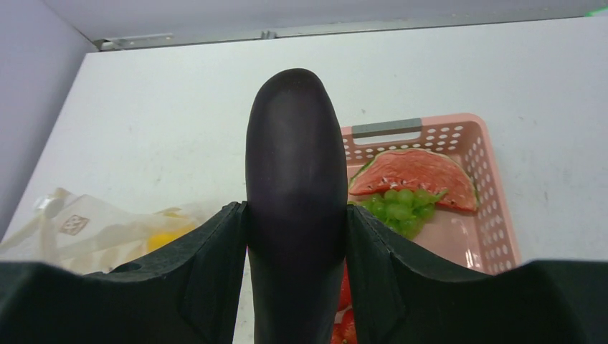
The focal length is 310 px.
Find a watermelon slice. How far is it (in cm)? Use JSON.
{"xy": [412, 168], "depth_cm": 38.1}
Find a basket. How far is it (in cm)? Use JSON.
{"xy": [469, 238], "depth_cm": 37.1}
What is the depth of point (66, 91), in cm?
66.7
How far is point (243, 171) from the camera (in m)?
0.486
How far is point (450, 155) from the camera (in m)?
0.405
